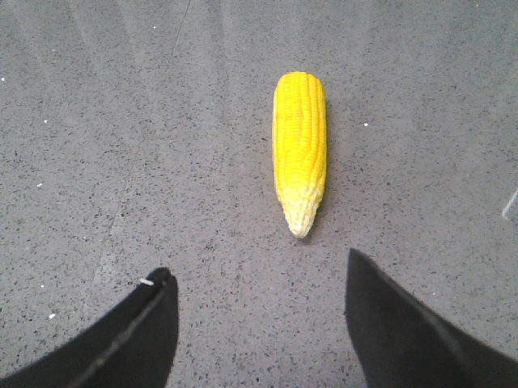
With respect to the gripper tips, the lateral displacement of the corn seen at column 301, row 145 is 3.2 centimeters to the right.
